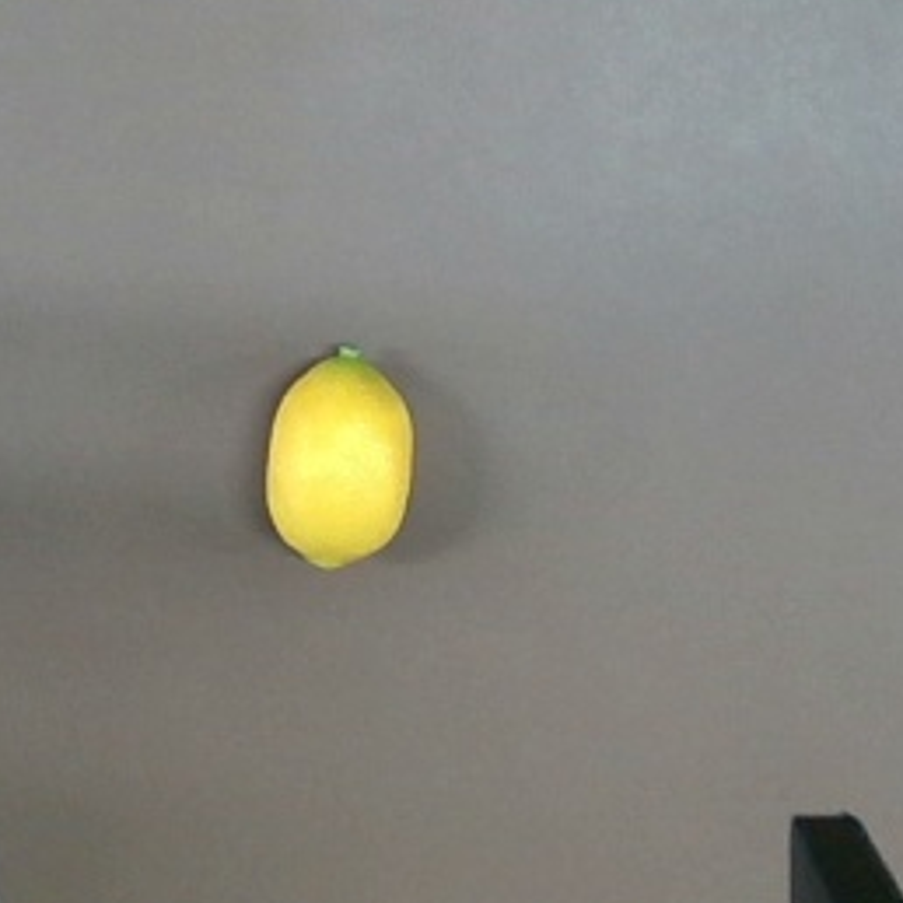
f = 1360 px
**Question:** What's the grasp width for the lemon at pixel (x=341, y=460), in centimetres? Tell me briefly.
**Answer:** The lemon at pixel (x=341, y=460) measures 5.7 cm across.

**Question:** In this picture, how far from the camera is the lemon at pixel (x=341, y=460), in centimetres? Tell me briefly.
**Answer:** The camera is separated from the lemon at pixel (x=341, y=460) by 54.2 cm.

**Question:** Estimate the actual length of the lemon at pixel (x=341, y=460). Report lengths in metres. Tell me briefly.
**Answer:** Lengthwise, the lemon at pixel (x=341, y=460) comes in at around 0.088 m.

